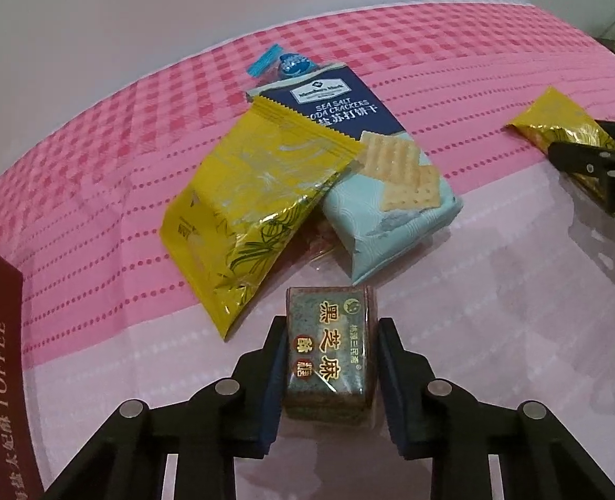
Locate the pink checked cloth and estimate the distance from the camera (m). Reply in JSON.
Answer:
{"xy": [462, 60], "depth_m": 0.228}

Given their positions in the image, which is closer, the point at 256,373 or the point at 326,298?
the point at 256,373

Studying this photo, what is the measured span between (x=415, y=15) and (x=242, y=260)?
14.37 inches

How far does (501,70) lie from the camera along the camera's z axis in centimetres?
21.6

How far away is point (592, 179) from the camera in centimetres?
13.8

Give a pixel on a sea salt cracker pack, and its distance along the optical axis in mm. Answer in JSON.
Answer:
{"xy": [382, 179], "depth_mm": 126}

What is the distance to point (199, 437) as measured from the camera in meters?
0.06

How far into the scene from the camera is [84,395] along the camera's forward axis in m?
0.13

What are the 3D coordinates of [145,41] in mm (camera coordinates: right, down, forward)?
(-188, -230, 272)

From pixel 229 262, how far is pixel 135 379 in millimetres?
79

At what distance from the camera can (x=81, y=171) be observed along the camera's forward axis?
22.7 centimetres

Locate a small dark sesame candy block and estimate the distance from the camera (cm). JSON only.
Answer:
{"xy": [330, 353], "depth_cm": 10.4}

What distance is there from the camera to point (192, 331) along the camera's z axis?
14.1cm

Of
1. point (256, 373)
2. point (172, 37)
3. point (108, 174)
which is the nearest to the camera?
point (256, 373)

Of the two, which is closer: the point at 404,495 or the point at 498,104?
the point at 404,495

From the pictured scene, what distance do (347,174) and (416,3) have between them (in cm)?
37.6

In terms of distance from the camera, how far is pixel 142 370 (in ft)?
0.44

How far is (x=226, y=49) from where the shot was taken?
296mm

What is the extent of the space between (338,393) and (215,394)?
0.135ft

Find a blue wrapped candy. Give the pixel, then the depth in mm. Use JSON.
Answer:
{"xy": [288, 61], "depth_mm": 211}

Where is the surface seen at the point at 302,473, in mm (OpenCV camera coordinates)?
(-4, 87, 104)
